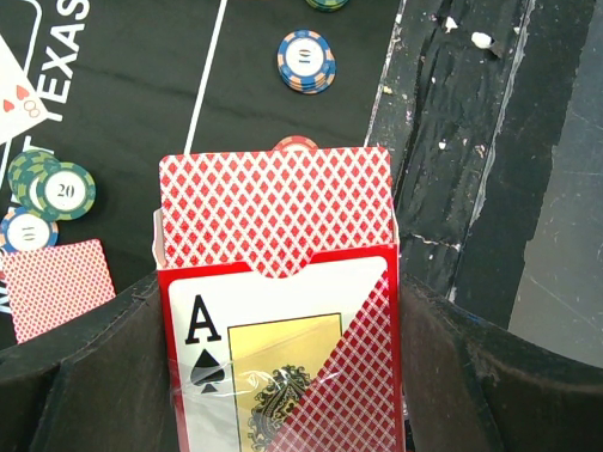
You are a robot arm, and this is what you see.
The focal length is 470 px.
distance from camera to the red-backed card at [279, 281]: 4.9 in
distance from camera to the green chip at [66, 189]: 12.7 in
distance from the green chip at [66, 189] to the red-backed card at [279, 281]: 10.0 in
